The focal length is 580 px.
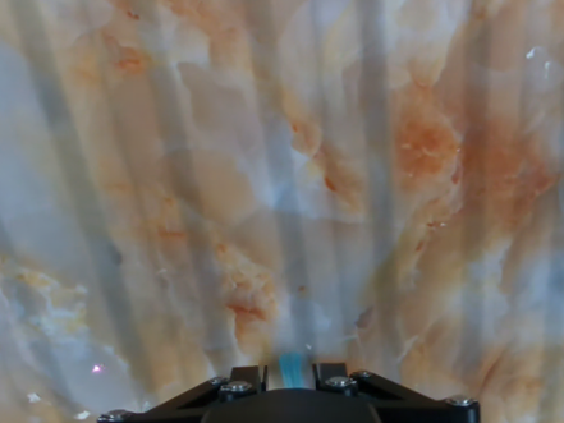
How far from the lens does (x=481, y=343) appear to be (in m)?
0.280

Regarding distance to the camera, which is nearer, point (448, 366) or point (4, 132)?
point (4, 132)

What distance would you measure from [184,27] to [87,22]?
0.111 feet

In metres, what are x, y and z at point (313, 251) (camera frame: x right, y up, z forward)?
(0.014, -0.017, 0.253)

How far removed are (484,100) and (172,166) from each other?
12.7cm

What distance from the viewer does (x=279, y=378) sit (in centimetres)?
28.2

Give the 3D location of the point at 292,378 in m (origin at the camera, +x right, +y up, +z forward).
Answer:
(0.005, -0.083, 0.283)

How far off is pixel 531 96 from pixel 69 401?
0.817 ft

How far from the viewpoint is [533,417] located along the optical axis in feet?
0.998

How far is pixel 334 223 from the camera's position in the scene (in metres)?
0.248

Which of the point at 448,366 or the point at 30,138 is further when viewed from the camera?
the point at 448,366

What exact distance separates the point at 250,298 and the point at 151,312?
1.76 inches

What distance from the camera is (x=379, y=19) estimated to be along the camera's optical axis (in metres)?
0.213

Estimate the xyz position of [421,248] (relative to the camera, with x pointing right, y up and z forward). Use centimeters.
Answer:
(6.2, -1.7, 25.5)

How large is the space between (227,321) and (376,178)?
0.313 feet

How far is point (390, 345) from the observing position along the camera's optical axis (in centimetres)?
27.8

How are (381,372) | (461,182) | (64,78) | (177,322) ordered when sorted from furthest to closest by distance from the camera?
(381,372) → (177,322) → (461,182) → (64,78)

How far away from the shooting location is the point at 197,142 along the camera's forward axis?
22.9 centimetres

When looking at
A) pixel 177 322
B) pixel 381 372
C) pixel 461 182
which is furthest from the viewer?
pixel 381 372

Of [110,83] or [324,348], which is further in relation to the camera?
[324,348]

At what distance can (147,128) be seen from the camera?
0.226 meters

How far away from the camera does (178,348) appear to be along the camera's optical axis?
0.271m

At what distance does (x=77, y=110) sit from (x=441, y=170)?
5.76 inches
